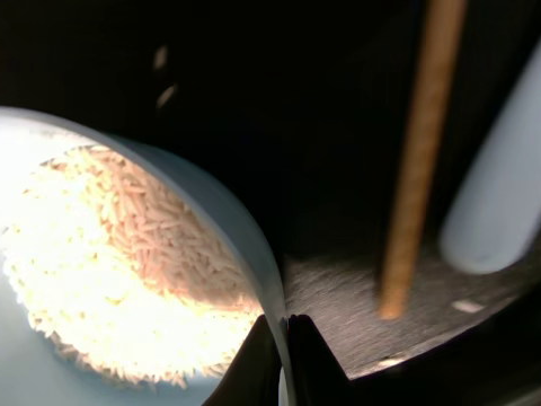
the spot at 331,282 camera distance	0.11 meters
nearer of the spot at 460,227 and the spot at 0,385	the spot at 460,227
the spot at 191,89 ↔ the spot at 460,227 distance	0.08 meters
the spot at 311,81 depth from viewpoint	0.10 meters
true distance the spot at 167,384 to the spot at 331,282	0.07 meters
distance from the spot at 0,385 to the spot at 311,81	0.13 meters
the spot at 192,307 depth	0.11 meters
